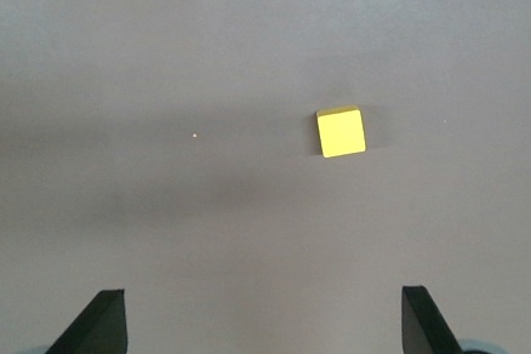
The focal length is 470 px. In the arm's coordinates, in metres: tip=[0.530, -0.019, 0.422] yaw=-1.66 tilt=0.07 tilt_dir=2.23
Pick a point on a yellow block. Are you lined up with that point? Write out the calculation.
Yellow block: at (341, 132)
Where the gripper would land: (301, 117)
Error right in the image ≈ 0.047 m
Error up in the image ≈ -0.012 m
Image right, in the arm's axes = (cos(yaw), sin(yaw)) = (cos(-1.66), sin(-1.66)) = (-0.089, -0.996)
Image up, in the arm's axes = (-sin(yaw), cos(yaw)) = (0.996, -0.089)
Move = error right * image right + error up * image up = 0.047 * (-0.089, -0.996) + (-0.012) * (0.996, -0.089) = (-0.016, -0.046) m
Target = tip + move = (0.530, -0.019) + (-0.016, -0.046) = (0.514, -0.065) m
Distance to move = sqrt((-0.016)^2 + (-0.046)^2) = 0.049 m
Lined up (within 0.02 m)? 0.049 >= 0.02, so no
